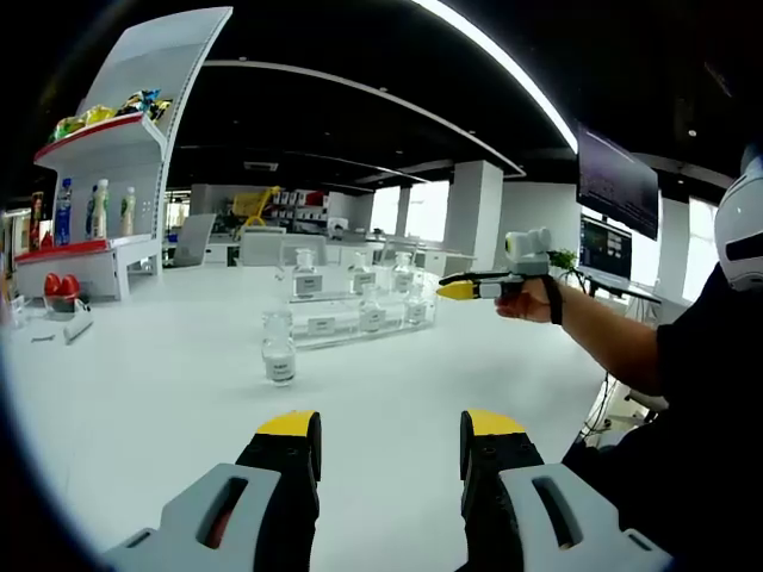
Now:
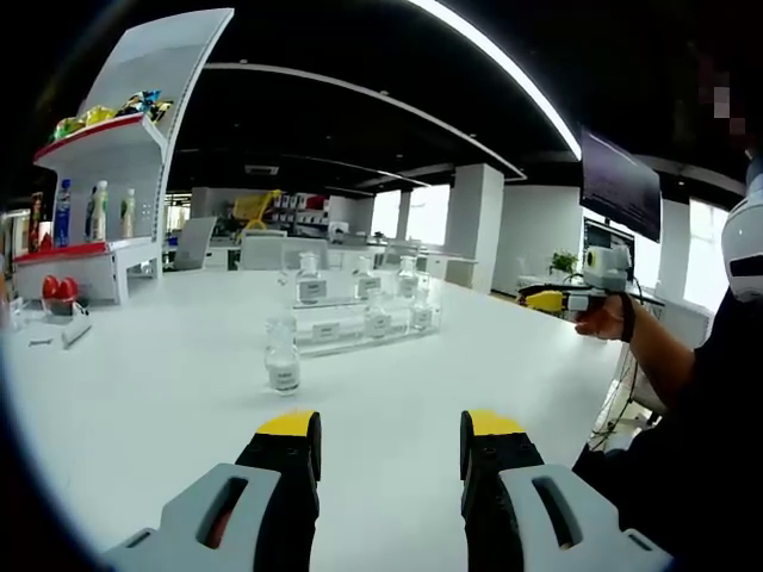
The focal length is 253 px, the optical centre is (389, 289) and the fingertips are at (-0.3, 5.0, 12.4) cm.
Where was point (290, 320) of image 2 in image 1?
[286, 313]
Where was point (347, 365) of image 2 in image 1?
[342, 358]
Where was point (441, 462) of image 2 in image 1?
[438, 459]
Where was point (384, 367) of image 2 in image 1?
[378, 360]
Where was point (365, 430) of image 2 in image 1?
[359, 421]
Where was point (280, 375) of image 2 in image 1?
[276, 367]
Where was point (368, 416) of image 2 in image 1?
[362, 407]
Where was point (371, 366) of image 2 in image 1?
[366, 359]
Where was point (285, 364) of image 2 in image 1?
[281, 356]
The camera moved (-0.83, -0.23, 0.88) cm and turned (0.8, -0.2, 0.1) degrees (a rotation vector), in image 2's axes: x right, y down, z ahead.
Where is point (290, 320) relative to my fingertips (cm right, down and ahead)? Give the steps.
Match in image 1: (286, 313)
Lens distortion: small
Corrected for the turn = (286, 313) rotated by (-0.8, 0.2, -0.1) degrees = (287, 317)
Parallax in x = 287 - 290 = -3 px, too small to triangulate
Depth by eye ≈ 28.5 cm
Right of the camera ≈ -11.9 cm
Down from the camera ≈ 3.6 cm
From the fingertips = (right, down, depth) - fingertips = (-11.9, 3.6, 28.5) - (-0.3, 5.0, 12.4) = (-11.6, -1.4, 16.1) cm
Between the fingers? no
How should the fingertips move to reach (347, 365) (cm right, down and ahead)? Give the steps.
Match in image 1: (342, 358)
Lens distortion: small
Corrected for the turn = (342, 358) rotated by (-0.8, 0.2, -0.1) degrees = (343, 362)
Parallax in x = 343 - 347 = -4 px, too small to triangulate
Depth by eye ≈ 37.1 cm
Right of the camera ≈ -6.4 cm
Down from the camera ≈ 11.6 cm
From the fingertips = (right, down, depth) - fingertips = (-6.4, 11.6, 37.1) - (-0.3, 5.0, 12.4) = (-6.1, 6.6, 24.7) cm
Between the fingers? no
